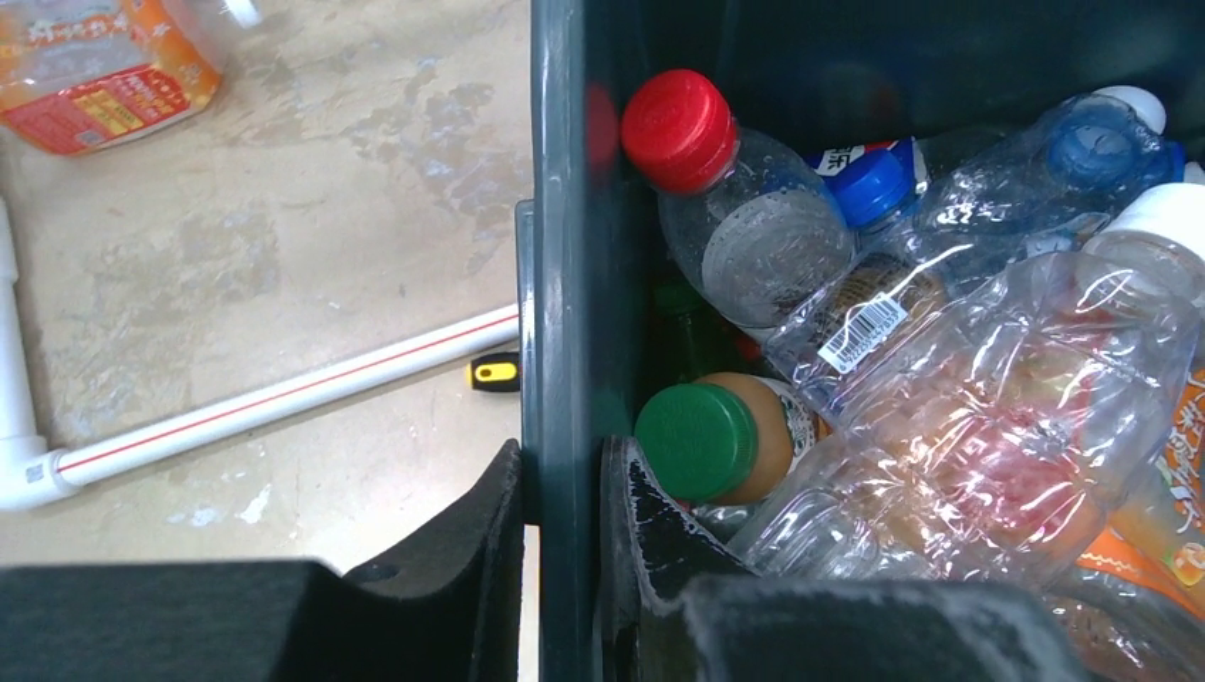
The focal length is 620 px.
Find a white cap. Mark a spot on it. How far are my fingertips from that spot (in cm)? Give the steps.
Where the fingertips would meet: pixel (579, 445), depth ≈ 14.8 cm
White cap: pixel (1144, 103), depth ≈ 23.1 cm
Ahead = object depth - fingertip depth = 23.1 - 14.8 = 8.3 cm
Right of the fingertips ≈ 21.0 cm
Down from the fingertips ≈ -11.6 cm
Total distance = √(ahead² + right² + down²) = √(8.3² + 21.0² + (-11.6)²) = 25.4 cm
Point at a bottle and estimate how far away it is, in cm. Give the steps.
Pixel: (759, 240)
Edges: (668, 246), (778, 144)
Apparent size = √((778 - 668)² + (246 - 144)²) = 150 px
Physical size ≈ 5.2 cm
Distance = focal length · physical size / apparent size = 620 · 5.2 / 150 = 21.5 cm
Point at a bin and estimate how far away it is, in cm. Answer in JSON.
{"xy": [839, 74], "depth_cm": 23.1}
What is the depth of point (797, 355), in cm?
22.2
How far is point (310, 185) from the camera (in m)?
0.498
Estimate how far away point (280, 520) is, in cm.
44.2
